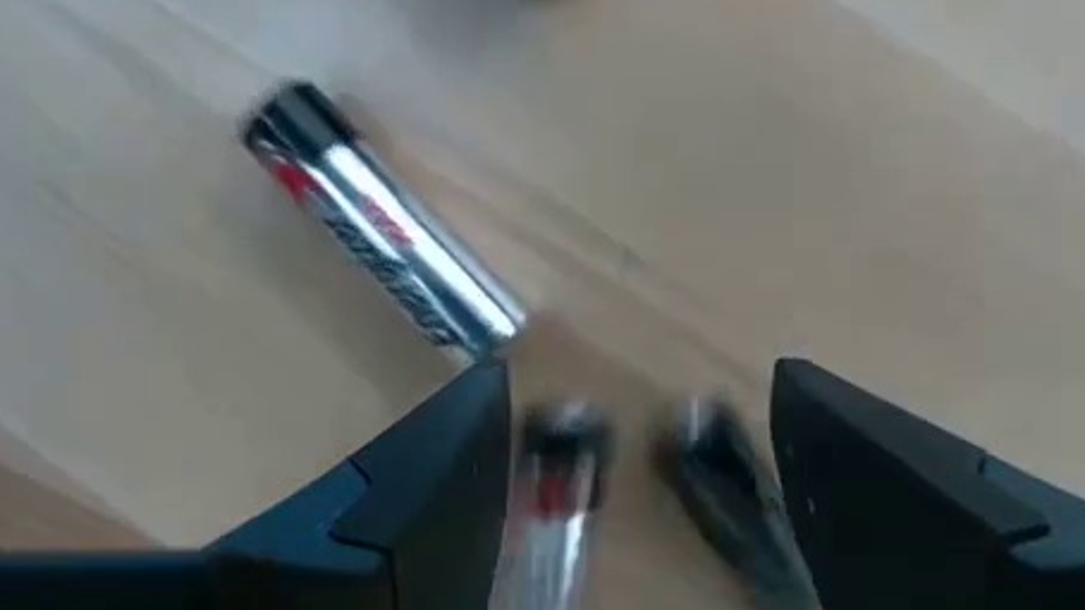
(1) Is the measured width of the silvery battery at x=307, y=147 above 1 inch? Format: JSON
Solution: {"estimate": false}
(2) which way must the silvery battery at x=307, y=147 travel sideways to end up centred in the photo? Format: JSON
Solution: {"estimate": "right"}
